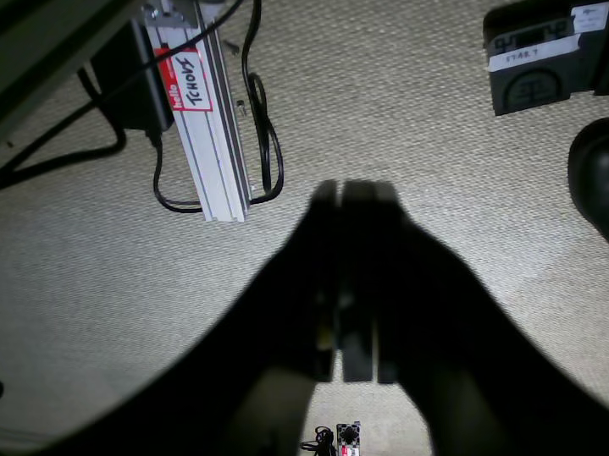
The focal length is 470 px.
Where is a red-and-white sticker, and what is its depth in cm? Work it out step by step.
Pixel: (183, 73)
Opposite edges: (165, 88), (206, 78)
Span in the image = sqrt((206 - 165)^2 + (88 - 78)^2) = 42 px
Actual span ≈ 5.1 cm
Distance = focal length * actual span / span in the image = 470 * 5.1 / 42 = 57.1 cm
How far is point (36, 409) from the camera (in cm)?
135.0
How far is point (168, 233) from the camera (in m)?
0.861
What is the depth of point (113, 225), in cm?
85.1
